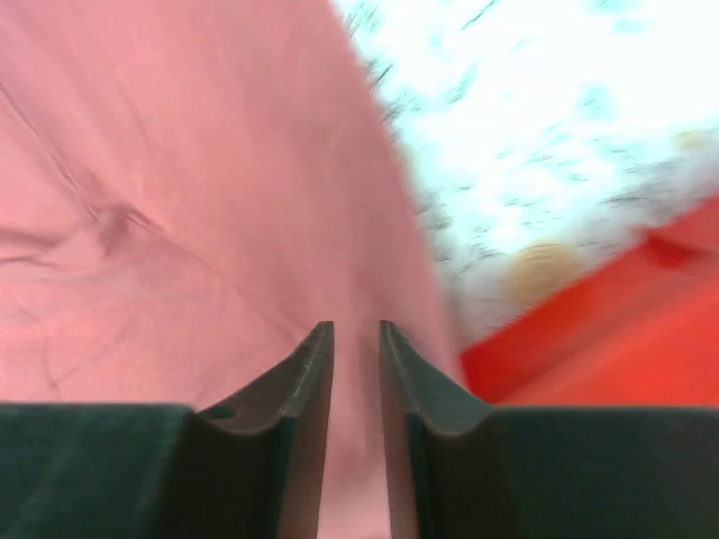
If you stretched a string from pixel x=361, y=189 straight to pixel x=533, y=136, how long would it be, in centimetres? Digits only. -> 8.2
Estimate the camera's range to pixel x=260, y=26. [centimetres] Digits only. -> 18.3
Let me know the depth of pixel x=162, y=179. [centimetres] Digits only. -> 20.3
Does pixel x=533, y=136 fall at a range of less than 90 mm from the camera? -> no
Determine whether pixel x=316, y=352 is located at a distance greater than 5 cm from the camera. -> yes
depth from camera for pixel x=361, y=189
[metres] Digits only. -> 0.199
